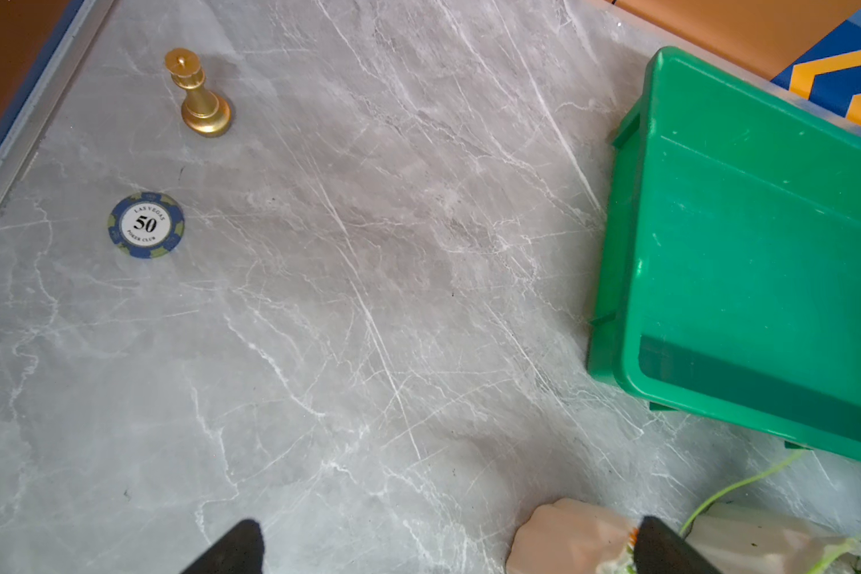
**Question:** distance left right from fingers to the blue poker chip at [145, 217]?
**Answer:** Left: 190 mm

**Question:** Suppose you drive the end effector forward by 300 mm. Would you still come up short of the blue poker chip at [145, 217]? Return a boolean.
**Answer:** False

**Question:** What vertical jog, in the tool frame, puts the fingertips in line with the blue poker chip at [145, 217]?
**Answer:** Up: 35 mm

